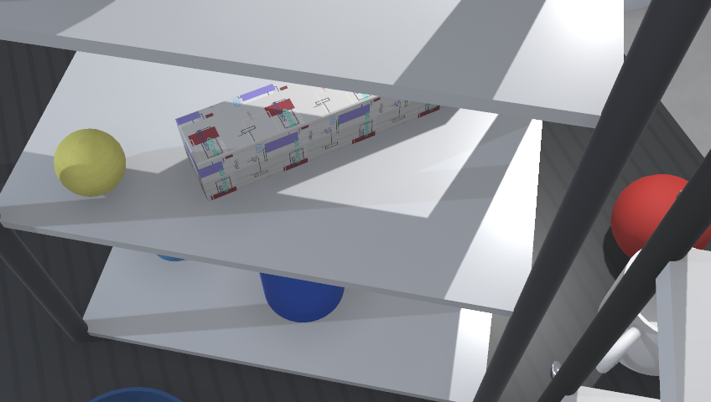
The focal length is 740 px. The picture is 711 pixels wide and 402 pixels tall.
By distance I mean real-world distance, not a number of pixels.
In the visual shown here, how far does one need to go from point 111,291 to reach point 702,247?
50.4 cm

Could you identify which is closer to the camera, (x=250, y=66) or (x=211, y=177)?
(x=250, y=66)

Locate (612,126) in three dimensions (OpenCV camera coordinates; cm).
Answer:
(9.5, -2.8, 27.4)

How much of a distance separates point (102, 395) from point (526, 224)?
33.8cm

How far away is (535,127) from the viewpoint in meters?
0.51

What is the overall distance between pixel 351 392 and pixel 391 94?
14.50 inches

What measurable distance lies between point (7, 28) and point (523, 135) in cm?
32.7

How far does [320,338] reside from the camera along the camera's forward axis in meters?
0.62

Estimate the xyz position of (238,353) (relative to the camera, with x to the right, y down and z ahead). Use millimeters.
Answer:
(-97, 126, 613)

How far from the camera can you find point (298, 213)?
18.56 inches

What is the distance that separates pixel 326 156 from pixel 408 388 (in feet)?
0.71

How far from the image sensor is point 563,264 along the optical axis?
1.189 ft

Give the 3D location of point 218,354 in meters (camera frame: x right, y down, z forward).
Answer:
(-0.113, 0.127, 0.612)

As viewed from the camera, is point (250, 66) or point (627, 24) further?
point (627, 24)

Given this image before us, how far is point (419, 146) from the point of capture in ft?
1.64

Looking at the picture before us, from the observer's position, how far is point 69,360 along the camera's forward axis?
617 millimetres

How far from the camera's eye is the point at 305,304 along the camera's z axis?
1.958 feet

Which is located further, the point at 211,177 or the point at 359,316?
the point at 359,316

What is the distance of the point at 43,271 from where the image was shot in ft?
1.75

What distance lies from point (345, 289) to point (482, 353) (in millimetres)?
128

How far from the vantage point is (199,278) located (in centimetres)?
64.9

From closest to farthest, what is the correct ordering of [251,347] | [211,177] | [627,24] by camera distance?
[211,177]
[251,347]
[627,24]

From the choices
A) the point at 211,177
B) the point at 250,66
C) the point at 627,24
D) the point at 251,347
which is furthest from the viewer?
the point at 627,24
